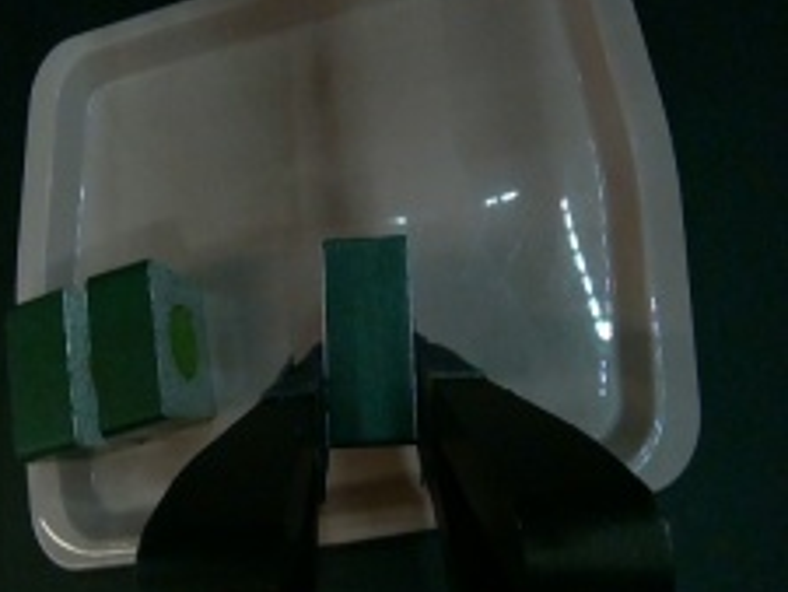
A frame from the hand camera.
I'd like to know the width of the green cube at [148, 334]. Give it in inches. 1.4 in
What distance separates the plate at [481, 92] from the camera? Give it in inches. 7.6 in
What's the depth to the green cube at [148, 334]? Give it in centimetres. 16.5 cm
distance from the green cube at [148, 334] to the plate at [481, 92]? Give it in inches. 5.0 in
